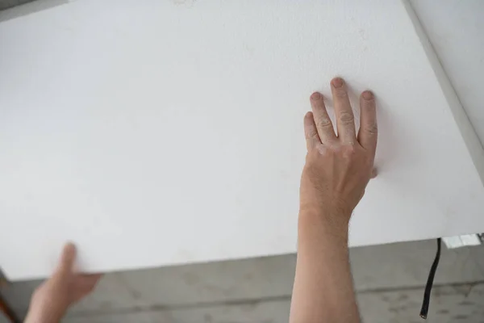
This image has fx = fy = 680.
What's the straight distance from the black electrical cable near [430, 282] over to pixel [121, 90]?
52.7 centimetres

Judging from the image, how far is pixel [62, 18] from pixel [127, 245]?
38.6 centimetres

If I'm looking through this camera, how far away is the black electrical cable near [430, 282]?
100.4 centimetres

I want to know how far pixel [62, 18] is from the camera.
81.9 centimetres

